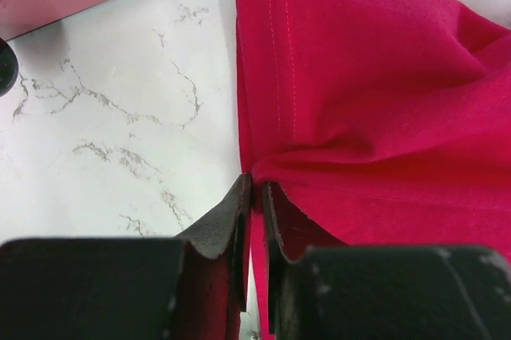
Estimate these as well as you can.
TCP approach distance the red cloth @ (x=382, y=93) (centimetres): 1.9
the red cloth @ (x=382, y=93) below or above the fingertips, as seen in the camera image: above
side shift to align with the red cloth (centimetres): right: 5.1
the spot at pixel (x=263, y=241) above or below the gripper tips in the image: below
